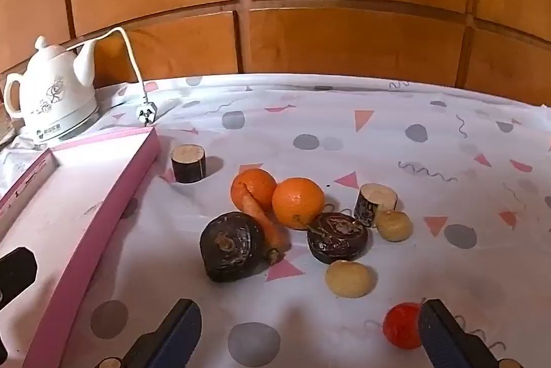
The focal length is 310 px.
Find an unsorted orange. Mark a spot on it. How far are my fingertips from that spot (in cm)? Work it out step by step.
Where the fingertips would meet: at (310, 299), depth ≈ 12.9 cm
Unsorted orange: at (297, 200), depth ≈ 23.2 cm
Forward = object depth − fingertip depth = 23.2 − 12.9 = 10.3 cm
Right of the fingertips ≈ -0.9 cm
Down from the fingertips ≈ -4.7 cm
Total distance = √(forward² + right² + down²) = √(10.3² + (-0.9)² + (-4.7)²) = 11.4 cm
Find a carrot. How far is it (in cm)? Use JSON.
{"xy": [241, 195], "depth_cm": 24.1}
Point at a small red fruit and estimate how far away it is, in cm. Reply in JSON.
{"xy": [401, 325], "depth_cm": 16.0}
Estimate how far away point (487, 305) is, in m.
0.187
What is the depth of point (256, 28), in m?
0.449
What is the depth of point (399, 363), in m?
0.158
